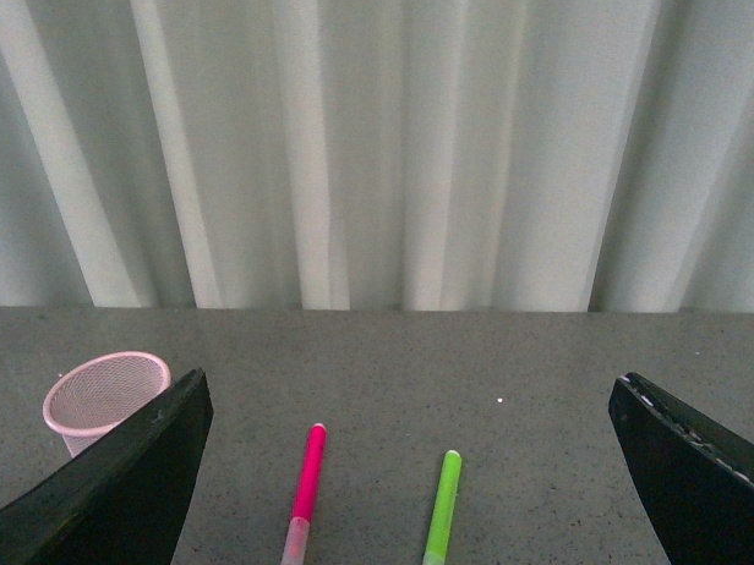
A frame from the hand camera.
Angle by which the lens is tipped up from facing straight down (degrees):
60
